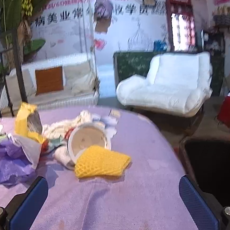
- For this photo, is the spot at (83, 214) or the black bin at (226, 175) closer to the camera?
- The spot at (83, 214) is nearer.
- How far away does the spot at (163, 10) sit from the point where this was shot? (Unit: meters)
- Estimated at 2.347 m.
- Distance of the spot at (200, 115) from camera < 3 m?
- yes
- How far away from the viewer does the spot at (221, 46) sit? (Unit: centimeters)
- 226.9 cm.
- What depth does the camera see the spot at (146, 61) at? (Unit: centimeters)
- Estimated at 221.7 cm.
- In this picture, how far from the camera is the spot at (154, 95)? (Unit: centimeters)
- Maybe 128.9 cm.
